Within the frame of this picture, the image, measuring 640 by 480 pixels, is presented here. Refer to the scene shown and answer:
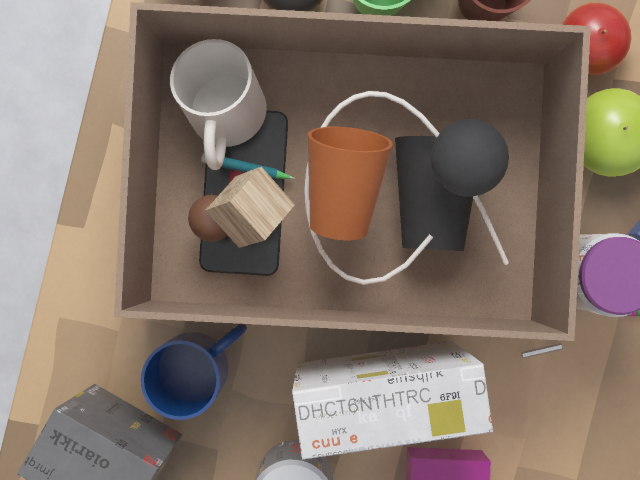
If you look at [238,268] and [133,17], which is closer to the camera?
[133,17]

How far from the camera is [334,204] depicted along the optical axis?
98.4 centimetres

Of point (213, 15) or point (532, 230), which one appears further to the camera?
point (532, 230)

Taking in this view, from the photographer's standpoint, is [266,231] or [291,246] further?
[291,246]

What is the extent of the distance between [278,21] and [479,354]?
0.381 metres

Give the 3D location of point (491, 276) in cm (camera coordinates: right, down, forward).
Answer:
(16.6, 3.5, 112.3)

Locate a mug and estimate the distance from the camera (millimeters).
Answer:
(215, 89), 1108 millimeters

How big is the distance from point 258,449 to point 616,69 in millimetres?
507

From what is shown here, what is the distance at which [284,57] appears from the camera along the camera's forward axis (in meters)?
1.123

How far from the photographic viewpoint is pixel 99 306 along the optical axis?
112.6 centimetres

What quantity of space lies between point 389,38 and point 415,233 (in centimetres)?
17.7

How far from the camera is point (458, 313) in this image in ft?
3.683

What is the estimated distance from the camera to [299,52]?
112.3 cm

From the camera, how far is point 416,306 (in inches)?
44.20

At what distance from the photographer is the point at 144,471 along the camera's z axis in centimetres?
95.3

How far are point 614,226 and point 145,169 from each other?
45.3cm

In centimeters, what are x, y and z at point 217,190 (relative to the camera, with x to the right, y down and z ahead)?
(-9.9, -4.8, 111.5)

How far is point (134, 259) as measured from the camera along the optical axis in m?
1.011
